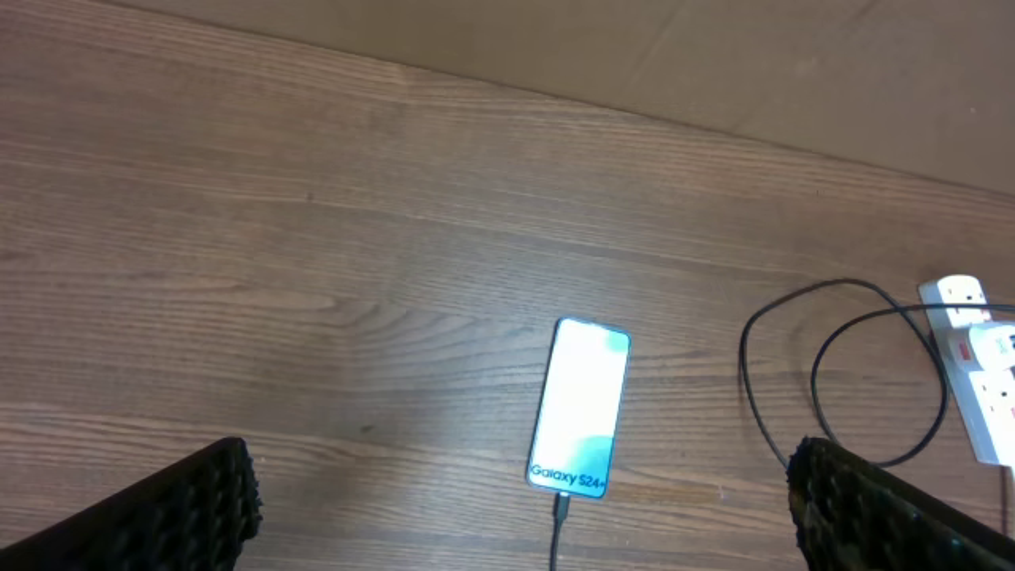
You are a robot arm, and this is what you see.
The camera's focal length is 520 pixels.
Q1. How far should the jaws open to grab the phone at (587, 371)?
A1. A grasp on the phone at (587, 371) requires a jaw opening of about 74 mm.

Q2. How far does the phone at (587, 371) lie from the point of view of this shot?
A2. From the lens, the phone at (587, 371) is about 494 mm away.

Q3. Tell me how long the phone at (587, 371) is, end to end.
A3. Taking its longest dimension, the phone at (587, 371) measures about 157 mm.

